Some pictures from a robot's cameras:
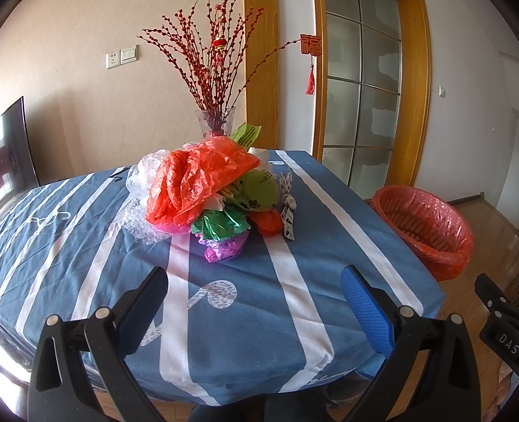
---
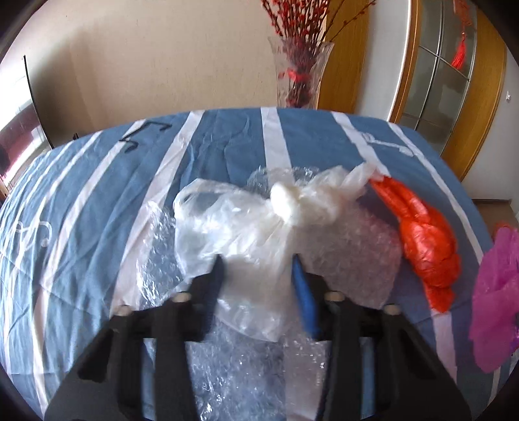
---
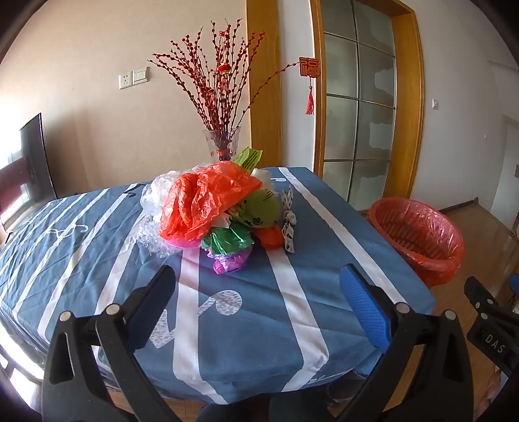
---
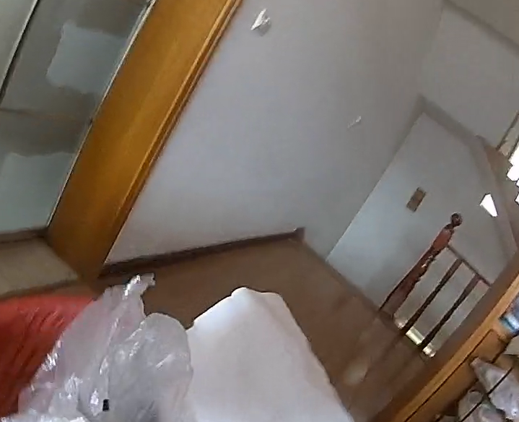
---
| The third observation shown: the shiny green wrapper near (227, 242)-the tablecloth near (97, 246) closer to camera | the shiny green wrapper |
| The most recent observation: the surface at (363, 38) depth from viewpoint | 256.6cm |
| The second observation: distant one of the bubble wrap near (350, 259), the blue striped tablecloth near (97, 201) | the blue striped tablecloth |
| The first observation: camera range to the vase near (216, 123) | 62.3cm |
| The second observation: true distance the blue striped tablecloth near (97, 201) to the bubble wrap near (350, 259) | 27.5cm |
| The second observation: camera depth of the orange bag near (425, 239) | 11.2cm |
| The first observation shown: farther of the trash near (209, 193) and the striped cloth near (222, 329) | the trash |
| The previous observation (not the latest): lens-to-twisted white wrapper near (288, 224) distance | 33.2cm |
